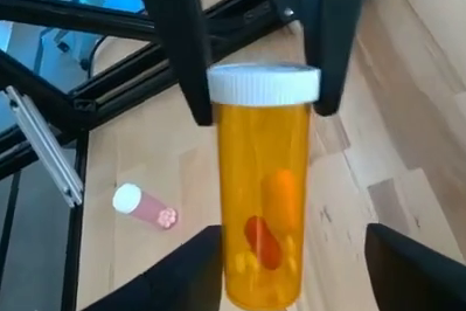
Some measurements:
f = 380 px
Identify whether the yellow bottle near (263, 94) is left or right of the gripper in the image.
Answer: left
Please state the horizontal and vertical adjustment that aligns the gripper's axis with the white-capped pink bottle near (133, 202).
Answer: left 12.5 cm / down 8.3 cm
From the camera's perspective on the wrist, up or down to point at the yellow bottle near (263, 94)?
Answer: up
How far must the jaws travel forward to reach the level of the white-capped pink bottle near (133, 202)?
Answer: about 20.2 cm
